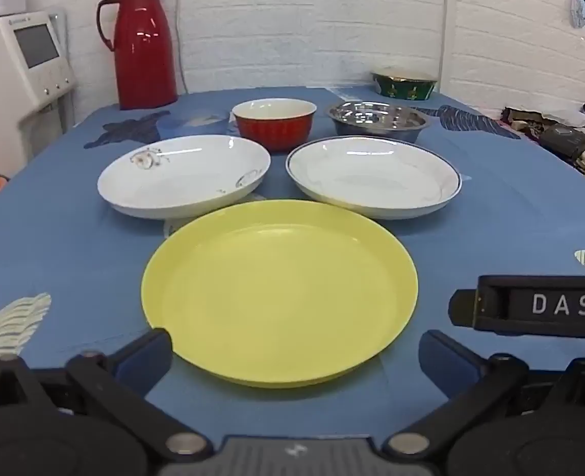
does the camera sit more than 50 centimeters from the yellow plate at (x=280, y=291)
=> No.
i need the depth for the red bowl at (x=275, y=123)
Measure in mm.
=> 428 millimeters.
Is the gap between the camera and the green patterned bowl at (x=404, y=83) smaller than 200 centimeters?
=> Yes.
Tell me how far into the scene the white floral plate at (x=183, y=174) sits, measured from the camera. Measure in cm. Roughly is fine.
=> 41 centimeters.
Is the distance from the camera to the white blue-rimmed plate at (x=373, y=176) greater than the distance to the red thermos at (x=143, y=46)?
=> No.
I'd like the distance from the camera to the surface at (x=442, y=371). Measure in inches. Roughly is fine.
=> 4 inches.
